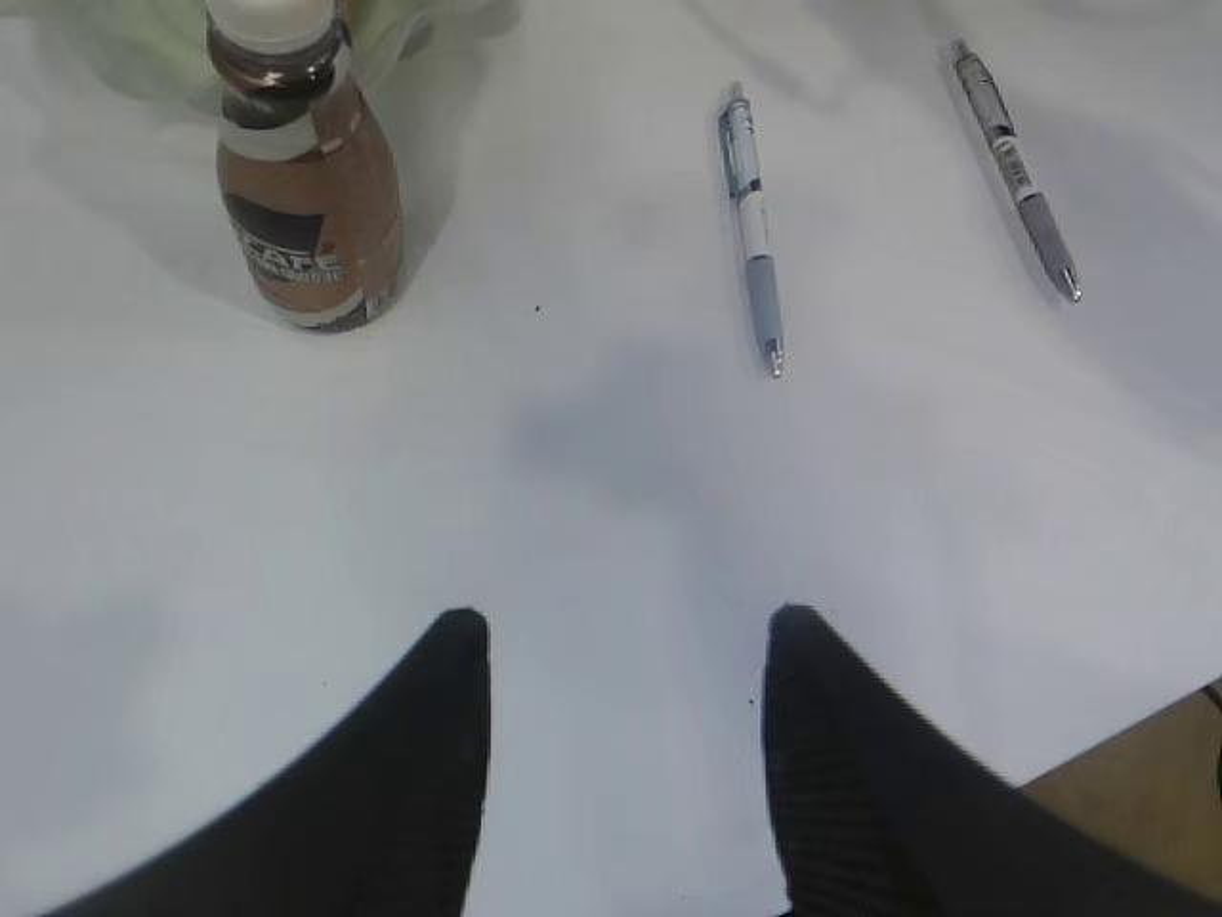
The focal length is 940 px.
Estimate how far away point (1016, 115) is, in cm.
47.7
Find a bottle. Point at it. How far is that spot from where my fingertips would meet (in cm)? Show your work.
Where the fingertips would meet: at (630, 675), depth ≈ 12.0 cm
Bottle: at (308, 172), depth ≈ 28.4 cm
Ahead = object depth − fingertip depth = 28.4 − 12.0 = 16.4 cm
Right of the fingertips ≈ -9.4 cm
Down from the fingertips ≈ -10.8 cm
Straight-line distance = √(ahead² + right² + down²) = √(16.4² + (-9.4)² + (-10.8)²) = 21.8 cm
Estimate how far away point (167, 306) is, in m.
0.368
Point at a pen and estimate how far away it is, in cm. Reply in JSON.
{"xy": [982, 90], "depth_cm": 47.3}
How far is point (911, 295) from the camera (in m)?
0.430
